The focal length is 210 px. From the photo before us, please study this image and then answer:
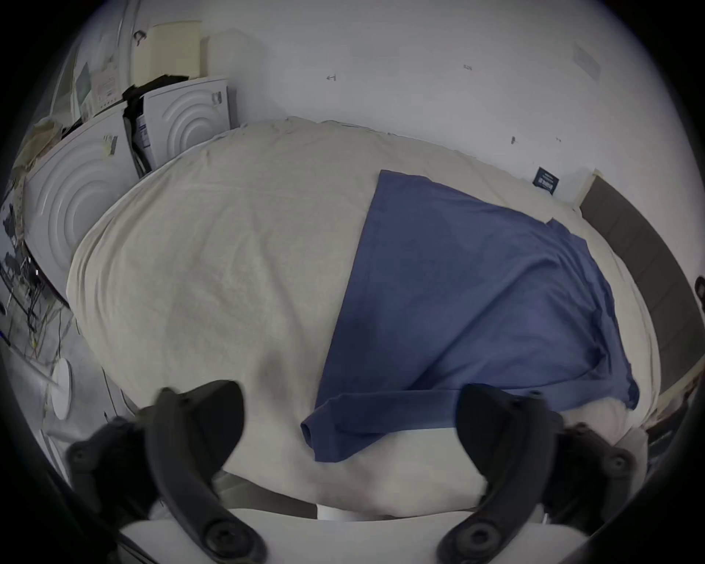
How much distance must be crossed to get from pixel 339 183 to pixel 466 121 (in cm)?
93.1

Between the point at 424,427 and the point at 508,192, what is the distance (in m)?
0.692

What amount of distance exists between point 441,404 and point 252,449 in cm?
14.8

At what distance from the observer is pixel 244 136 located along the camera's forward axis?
0.602 m

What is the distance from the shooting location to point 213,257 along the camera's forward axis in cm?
22.3

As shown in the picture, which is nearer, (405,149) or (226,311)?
(226,311)

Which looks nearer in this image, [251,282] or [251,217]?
[251,282]

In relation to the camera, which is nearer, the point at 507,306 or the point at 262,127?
the point at 507,306

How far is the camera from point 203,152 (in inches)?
19.03

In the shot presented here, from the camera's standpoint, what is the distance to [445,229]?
29.6 cm

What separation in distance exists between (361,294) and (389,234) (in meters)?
0.108

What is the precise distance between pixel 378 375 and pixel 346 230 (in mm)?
187

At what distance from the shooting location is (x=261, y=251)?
0.236m

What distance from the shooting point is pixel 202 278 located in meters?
0.202

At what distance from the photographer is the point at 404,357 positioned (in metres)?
0.171

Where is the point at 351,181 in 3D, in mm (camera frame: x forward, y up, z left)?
(363, 189, 3)

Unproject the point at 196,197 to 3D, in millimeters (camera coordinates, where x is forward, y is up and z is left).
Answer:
(309, 166, 303)

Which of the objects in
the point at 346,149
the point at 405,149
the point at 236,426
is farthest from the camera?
the point at 405,149

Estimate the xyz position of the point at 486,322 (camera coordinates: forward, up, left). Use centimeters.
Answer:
(20.0, -4.3, -14.9)

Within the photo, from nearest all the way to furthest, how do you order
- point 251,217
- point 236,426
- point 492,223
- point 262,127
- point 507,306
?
point 236,426, point 507,306, point 251,217, point 492,223, point 262,127

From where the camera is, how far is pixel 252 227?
0.261 m

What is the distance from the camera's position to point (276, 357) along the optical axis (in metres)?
0.163

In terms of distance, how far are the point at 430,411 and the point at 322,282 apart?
0.517 feet
